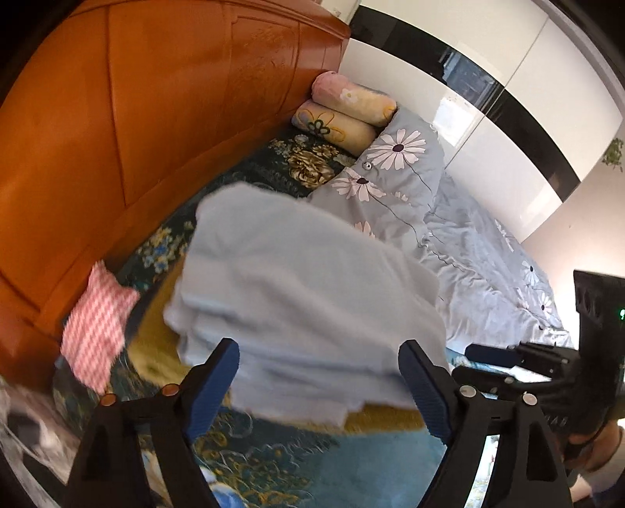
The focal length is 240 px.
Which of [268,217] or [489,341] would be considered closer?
[268,217]

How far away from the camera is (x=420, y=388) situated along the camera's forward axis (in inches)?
3.30

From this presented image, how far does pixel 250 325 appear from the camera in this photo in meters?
0.16

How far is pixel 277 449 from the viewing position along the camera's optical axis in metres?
0.33

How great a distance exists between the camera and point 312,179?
2.309 feet

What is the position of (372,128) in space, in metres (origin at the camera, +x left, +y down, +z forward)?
(-0.210, -0.516, 0.755)

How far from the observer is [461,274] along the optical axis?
0.63m

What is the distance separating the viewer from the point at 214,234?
18.7cm

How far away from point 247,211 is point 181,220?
40.6cm

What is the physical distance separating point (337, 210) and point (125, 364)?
0.59m

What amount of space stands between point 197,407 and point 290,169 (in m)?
0.73

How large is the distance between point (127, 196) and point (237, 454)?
1.686 feet

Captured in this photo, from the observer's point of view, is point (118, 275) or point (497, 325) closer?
point (118, 275)

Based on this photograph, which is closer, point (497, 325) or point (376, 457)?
point (376, 457)

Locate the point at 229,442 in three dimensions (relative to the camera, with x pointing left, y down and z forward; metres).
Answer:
(0.147, 0.296, 0.314)

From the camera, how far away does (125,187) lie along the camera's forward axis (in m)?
0.33

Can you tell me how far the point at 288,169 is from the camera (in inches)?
27.44
